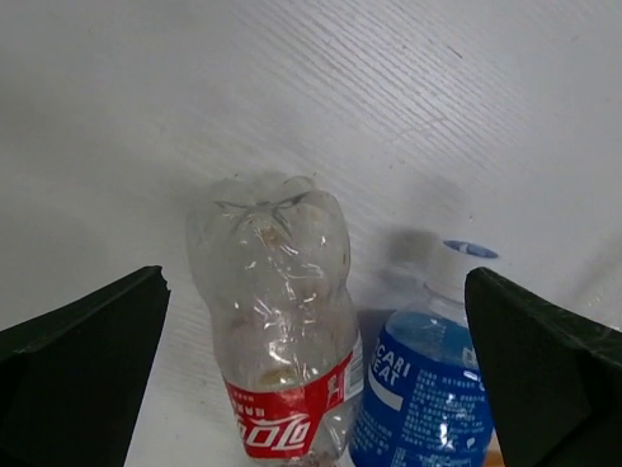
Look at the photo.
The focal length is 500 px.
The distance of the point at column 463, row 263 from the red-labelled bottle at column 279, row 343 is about 116 millimeters.
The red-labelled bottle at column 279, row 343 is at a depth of 186 millimeters.
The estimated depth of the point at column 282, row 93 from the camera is 210 millimeters.
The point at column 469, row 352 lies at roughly 212 millimeters from the camera.
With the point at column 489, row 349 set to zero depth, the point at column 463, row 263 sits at 127 millimeters.
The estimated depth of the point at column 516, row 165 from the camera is 250 millimeters.
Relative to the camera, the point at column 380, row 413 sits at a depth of 221 millimeters.
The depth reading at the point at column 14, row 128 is 189 millimeters.
